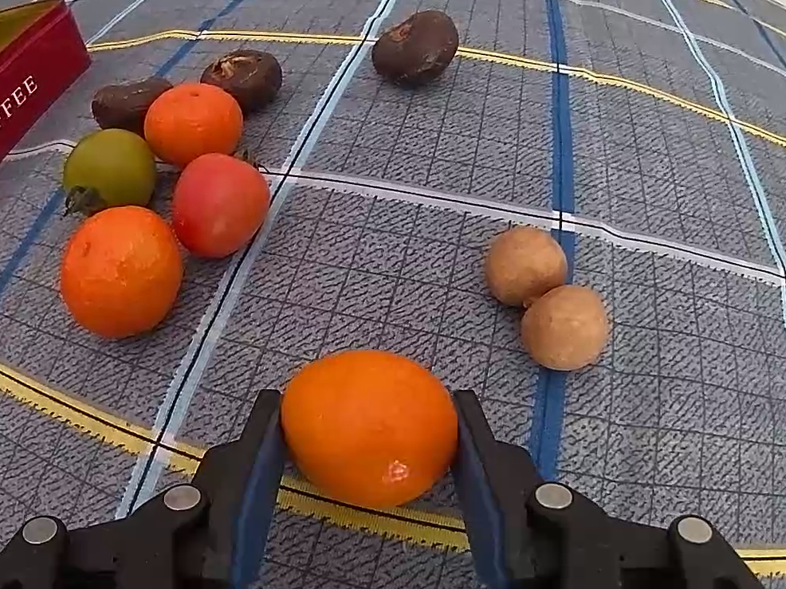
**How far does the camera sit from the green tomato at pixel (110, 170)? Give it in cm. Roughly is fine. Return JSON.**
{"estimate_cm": 15}

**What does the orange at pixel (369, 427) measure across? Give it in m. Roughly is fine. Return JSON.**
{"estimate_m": 0.04}

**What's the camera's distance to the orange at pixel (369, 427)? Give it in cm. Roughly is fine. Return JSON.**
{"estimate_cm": 10}

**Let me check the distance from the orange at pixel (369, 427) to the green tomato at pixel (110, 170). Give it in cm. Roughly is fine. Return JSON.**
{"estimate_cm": 13}

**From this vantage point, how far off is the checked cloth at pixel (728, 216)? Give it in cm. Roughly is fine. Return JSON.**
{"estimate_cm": 16}

